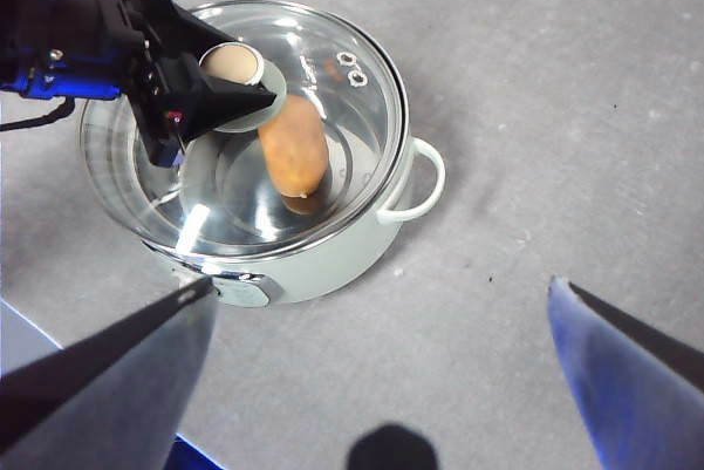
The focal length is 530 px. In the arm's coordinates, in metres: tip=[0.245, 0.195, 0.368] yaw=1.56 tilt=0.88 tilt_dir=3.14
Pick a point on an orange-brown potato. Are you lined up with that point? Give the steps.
Orange-brown potato: at (293, 149)
Where the gripper would land if lowered vertically: (381, 422)
Gap right in the picture ≈ -0.075 m
Gap up in the picture ≈ 0.195 m
Picture right, in the arm's axes = (cos(yaw), sin(yaw)) = (cos(1.56), sin(1.56)) = (0.011, 1.000)
Picture up, in the arm's axes = (-sin(yaw), cos(yaw)) = (-1.000, 0.011)
Move = gap right × picture right + gap up × picture up = -0.075 × (0.011, 1.000) + 0.195 × (-1.000, 0.011) = (-0.196, -0.073) m
Goal = tip + move = (0.245, 0.195) + (-0.196, -0.073) = (0.049, 0.122) m
Distance to move = √((-0.196)² + (-0.073)²) = 0.209 m
Lined up (within 0.02 m)? 0.209 ≥ 0.02, so no
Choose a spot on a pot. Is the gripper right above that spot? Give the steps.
Pot: at (339, 259)
Where the gripper would land if lowered vertically: (381, 422)
Gap right in the picture ≈ -0.034 m
Gap up in the picture ≈ 0.107 m
Picture right, in the arm's axes = (cos(yaw), sin(yaw)) = (cos(1.56), sin(1.56)) = (0.011, 1.000)
Picture up, in the arm's axes = (-sin(yaw), cos(yaw)) = (-1.000, 0.011)
Move = gap right × picture right + gap up × picture up = -0.034 × (0.011, 1.000) + 0.107 × (-1.000, 0.011) = (-0.107, -0.033) m
Goal = tip + move = (0.245, 0.195) + (-0.107, -0.033) = (0.138, 0.162) m
Distance to move = √((-0.107)² + (-0.033)²) = 0.112 m
Lined up (within 0.02 m)? 0.112 ≥ 0.02, so no
